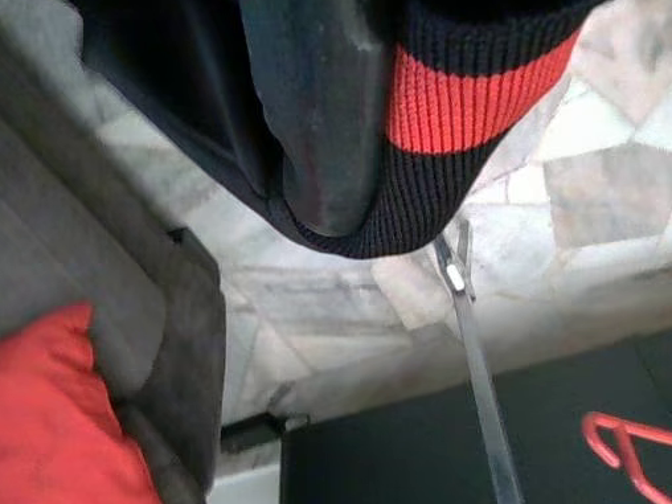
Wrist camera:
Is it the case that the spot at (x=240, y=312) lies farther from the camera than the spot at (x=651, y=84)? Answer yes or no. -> Yes
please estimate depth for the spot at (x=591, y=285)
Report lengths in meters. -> 1.187 meters
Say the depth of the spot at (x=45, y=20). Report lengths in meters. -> 0.785 meters
